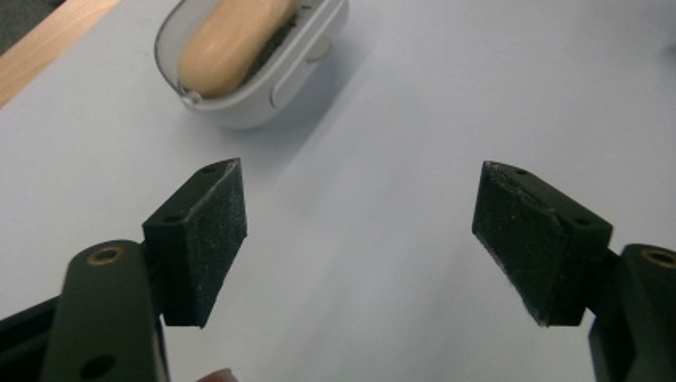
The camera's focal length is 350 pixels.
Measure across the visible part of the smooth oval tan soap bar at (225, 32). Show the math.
Actual size ≈ 3.6 cm
Edges: (207, 18), (255, 55)
Size in pixels = sqrt((255 - 207)^2 + (55 - 18)^2) = 61 px
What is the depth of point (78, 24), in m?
0.296
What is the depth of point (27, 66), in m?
0.288
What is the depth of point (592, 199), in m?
0.227
